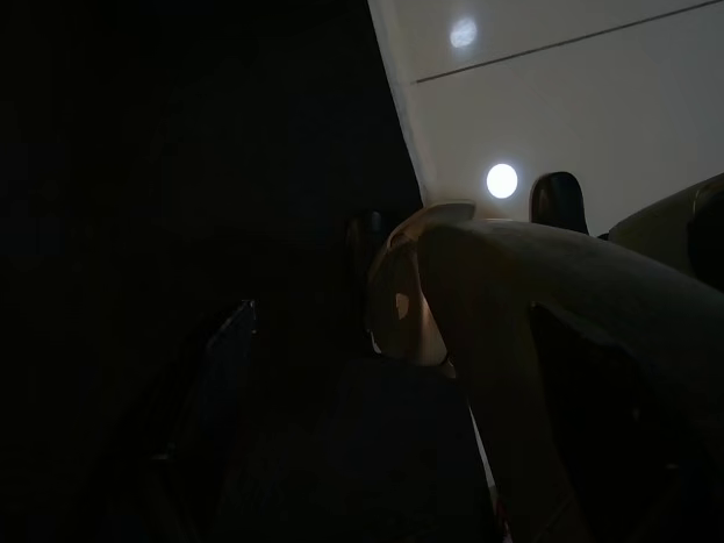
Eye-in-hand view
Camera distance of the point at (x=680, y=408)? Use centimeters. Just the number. 6.9
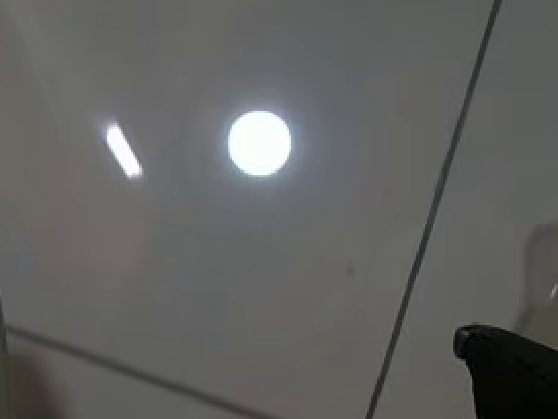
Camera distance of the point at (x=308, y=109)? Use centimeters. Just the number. 50.8
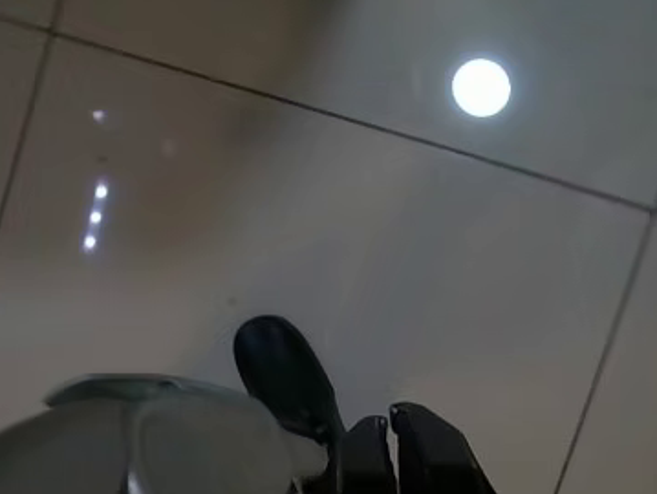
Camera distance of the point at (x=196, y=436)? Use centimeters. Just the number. 35.0
